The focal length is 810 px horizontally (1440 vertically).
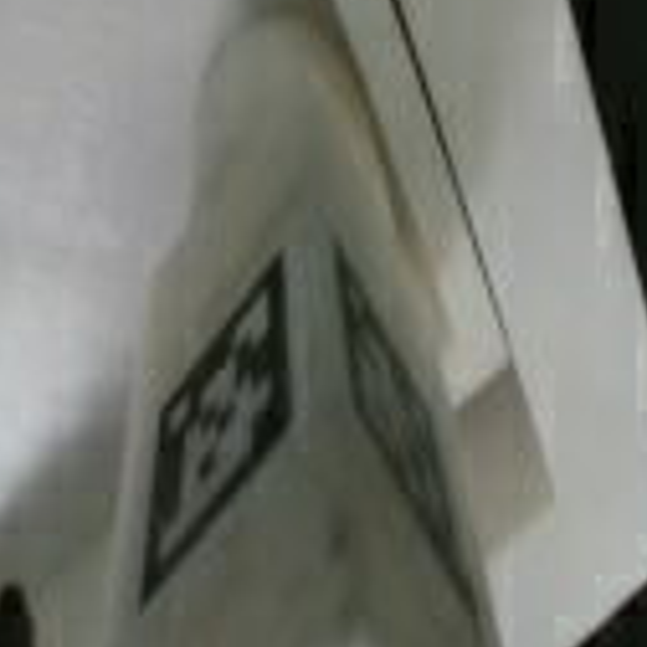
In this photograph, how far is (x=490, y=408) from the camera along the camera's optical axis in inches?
5.62

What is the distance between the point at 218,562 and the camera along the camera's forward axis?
2.88 inches

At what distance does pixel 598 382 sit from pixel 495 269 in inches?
0.86

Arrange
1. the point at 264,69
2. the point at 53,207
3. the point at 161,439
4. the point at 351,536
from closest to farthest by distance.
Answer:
the point at 351,536
the point at 161,439
the point at 264,69
the point at 53,207

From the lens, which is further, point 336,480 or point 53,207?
point 53,207

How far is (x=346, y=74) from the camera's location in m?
0.131

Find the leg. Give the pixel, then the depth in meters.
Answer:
(290,392), 0.077 meters

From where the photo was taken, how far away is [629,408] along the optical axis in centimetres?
13.4

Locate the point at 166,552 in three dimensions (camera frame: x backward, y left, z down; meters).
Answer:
(-0.081, 0.015, 0.013)

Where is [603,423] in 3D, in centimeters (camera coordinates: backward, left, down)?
(-13.4, -4.6, 0.9)

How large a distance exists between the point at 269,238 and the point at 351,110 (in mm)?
33

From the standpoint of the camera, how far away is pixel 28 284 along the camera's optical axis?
0.147 metres

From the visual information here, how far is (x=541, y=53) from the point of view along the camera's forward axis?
115mm

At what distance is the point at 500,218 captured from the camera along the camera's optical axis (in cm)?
12.2

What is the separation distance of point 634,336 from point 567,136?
2.4 cm

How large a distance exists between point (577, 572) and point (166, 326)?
0.078m

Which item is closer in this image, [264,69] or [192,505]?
[192,505]

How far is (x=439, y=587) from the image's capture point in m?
0.076
